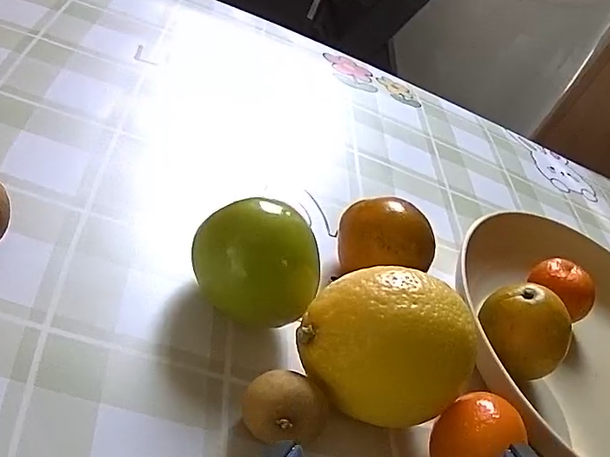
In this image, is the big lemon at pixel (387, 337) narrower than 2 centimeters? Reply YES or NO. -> NO
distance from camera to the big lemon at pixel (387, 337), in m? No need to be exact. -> about 0.21 meters
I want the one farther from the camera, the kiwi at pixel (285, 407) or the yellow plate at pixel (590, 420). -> the yellow plate
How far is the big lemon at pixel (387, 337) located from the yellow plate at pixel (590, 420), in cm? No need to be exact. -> about 15 centimeters
